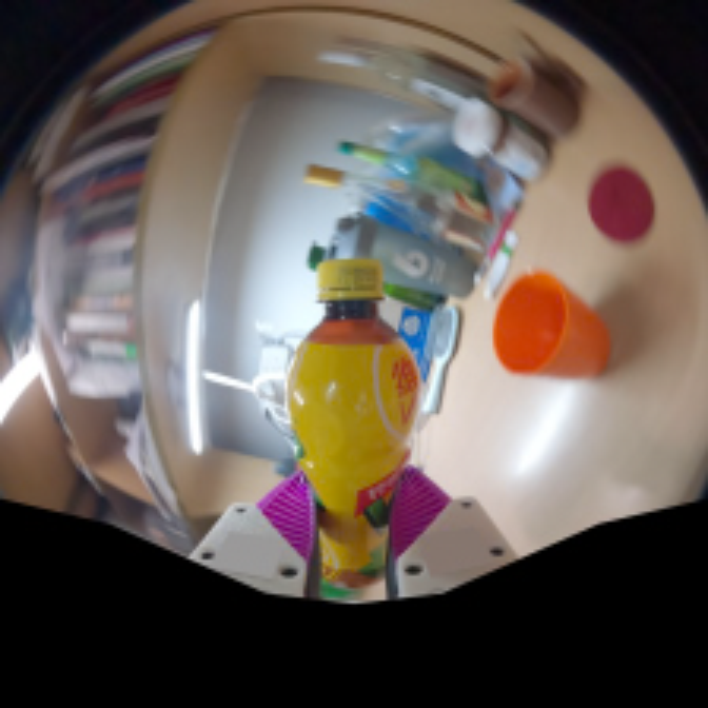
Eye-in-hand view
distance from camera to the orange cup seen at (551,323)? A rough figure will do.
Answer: 8 inches.
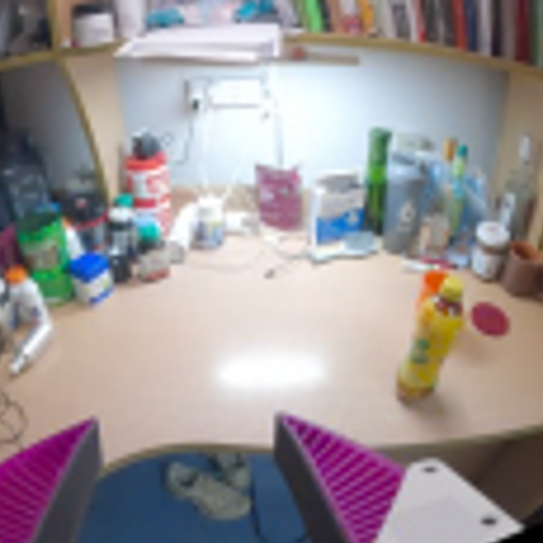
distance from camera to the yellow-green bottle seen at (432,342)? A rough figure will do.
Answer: 21 inches.
